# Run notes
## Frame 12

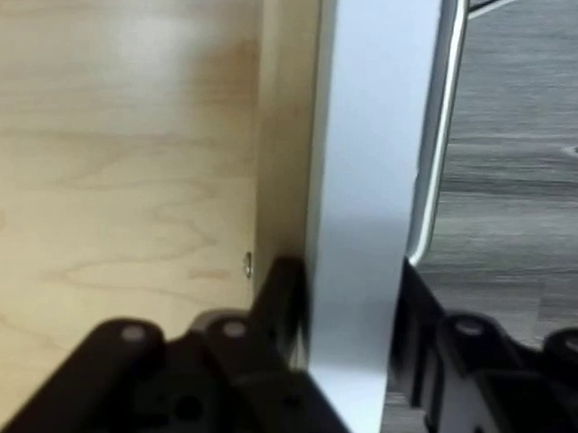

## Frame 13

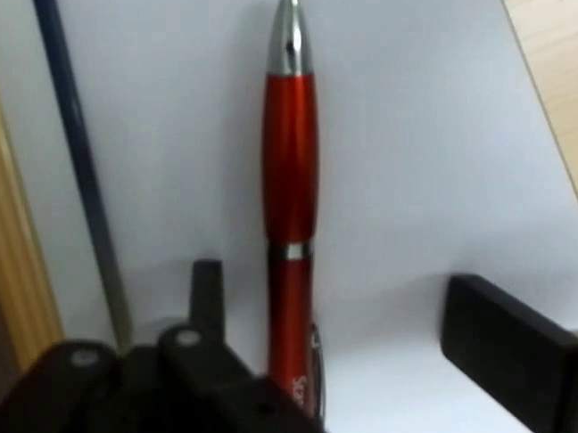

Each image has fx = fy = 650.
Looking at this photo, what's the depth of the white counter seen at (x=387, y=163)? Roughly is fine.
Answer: Roughly 0.16 metres from the viewpoint.
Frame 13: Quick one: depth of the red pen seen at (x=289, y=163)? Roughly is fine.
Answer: The red pen seen at (x=289, y=163) sits about 0.15 metres away.
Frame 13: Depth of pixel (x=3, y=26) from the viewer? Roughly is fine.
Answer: Looks like 0.13 metres.
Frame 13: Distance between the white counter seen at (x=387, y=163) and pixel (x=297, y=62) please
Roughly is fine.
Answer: Roughly 0.03 metres in a straight line.
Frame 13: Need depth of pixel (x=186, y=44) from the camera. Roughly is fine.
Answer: Estimated at 0.15 metres.
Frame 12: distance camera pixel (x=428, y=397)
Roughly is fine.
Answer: About 0.14 metres.
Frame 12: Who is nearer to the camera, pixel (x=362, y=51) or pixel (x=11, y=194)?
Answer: Should be pixel (x=362, y=51).
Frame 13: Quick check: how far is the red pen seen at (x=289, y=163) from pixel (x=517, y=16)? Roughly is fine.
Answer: Looks like 0.19 metres.
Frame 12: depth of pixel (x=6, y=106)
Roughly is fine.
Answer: Approximately 0.23 metres.
